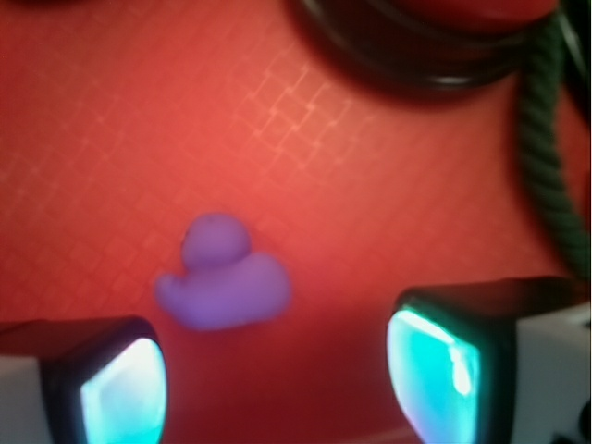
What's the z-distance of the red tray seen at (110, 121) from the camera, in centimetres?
9
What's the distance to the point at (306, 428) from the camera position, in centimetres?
9
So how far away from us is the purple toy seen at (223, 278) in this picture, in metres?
0.06
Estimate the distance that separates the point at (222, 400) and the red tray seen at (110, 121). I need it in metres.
0.09
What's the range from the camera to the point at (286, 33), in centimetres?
9
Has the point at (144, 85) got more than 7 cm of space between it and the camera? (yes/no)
Yes
